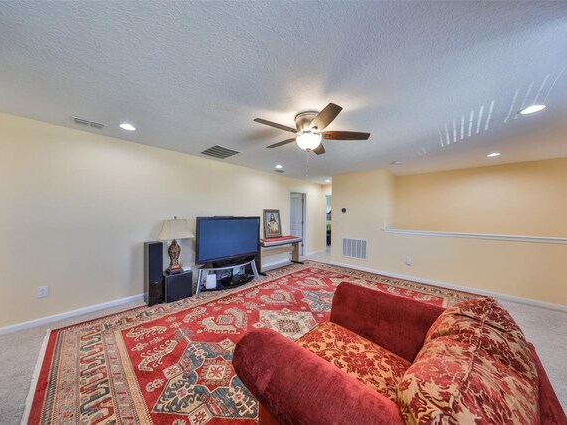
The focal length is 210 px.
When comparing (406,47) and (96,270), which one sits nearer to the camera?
(406,47)

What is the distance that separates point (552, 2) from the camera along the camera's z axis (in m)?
1.01

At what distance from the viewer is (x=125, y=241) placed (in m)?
3.06

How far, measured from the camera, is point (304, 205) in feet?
20.2

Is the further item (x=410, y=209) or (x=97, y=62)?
(x=410, y=209)

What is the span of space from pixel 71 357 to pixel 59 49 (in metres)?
2.46

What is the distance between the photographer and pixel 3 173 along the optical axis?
7.55ft

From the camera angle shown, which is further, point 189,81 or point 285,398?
point 189,81

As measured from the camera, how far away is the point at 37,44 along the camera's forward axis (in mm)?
1330

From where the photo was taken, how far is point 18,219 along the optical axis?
239 cm

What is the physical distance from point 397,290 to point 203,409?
130 inches

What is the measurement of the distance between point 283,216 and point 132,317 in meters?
3.56

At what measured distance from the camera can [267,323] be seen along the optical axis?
8.23 ft

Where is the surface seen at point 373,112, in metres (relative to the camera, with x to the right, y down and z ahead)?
(0.91, -1.01, 2.10)

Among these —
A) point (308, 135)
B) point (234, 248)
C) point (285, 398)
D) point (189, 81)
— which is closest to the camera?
point (285, 398)

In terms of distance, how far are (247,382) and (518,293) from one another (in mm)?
4462

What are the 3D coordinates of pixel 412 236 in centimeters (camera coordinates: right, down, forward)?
(259, 49, 417)

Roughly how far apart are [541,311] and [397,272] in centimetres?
189

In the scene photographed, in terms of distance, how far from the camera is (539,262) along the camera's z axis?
3.07m

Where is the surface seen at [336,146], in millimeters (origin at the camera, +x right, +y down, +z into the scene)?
(797, -983, 3105)

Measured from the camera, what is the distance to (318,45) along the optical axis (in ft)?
4.24

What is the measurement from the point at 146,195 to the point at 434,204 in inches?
228

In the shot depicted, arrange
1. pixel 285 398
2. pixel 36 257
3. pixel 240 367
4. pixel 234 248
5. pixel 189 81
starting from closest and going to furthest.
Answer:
pixel 285 398 → pixel 240 367 → pixel 189 81 → pixel 36 257 → pixel 234 248
